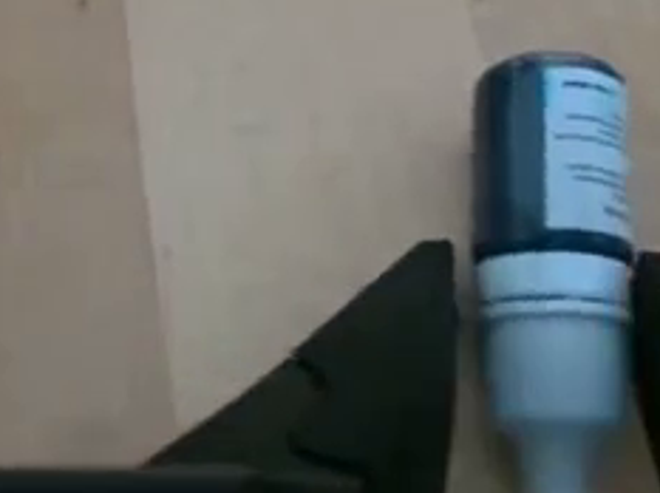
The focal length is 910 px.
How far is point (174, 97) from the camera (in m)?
0.12
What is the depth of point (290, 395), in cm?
6.8
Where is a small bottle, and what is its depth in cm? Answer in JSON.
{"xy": [553, 222], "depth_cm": 9.8}
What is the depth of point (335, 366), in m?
0.07
